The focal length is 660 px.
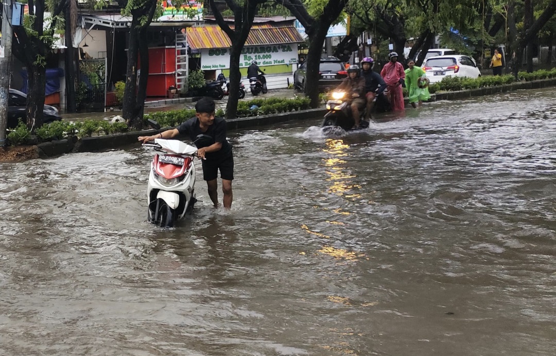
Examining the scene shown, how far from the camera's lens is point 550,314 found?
446 cm

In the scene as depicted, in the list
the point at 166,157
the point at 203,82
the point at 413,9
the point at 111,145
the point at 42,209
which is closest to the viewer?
the point at 166,157

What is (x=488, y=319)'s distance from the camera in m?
4.40

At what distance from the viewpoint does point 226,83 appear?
28500 mm

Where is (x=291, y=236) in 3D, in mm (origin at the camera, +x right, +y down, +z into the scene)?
(133, 597, 6688)

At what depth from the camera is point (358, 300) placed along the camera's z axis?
191 inches

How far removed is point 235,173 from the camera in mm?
10328

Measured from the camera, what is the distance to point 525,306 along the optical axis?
464 centimetres

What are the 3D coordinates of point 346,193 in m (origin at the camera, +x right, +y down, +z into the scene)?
(0.89, 0.20, 8.62)

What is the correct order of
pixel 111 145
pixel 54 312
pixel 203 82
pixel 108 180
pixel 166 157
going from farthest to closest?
1. pixel 203 82
2. pixel 111 145
3. pixel 108 180
4. pixel 166 157
5. pixel 54 312

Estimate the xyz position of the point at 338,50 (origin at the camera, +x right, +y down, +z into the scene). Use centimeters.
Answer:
(378, -800, 4128)

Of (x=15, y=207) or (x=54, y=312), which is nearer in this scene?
(x=54, y=312)

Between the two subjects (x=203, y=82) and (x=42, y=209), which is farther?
(x=203, y=82)

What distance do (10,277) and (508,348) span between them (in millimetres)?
4013

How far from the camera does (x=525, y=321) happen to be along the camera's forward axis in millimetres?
4355

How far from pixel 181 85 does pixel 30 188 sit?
18315 mm

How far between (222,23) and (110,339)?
1458cm

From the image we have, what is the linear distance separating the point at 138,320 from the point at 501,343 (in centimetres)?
237

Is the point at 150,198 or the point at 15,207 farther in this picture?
the point at 15,207

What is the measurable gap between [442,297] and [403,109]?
14.6 m

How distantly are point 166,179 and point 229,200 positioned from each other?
1.10m

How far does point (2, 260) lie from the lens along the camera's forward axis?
611cm

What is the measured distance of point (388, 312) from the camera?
460 centimetres
